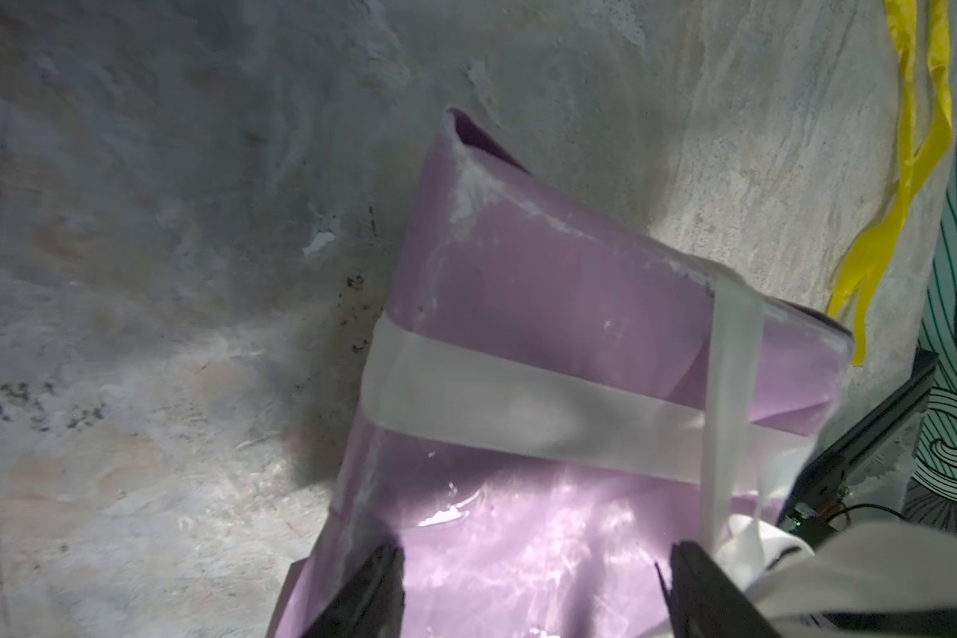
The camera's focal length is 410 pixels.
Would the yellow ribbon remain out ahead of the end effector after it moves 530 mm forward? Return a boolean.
false
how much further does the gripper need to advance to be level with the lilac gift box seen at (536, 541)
13 mm along the approach axis.
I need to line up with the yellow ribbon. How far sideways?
Probably 274 mm right.
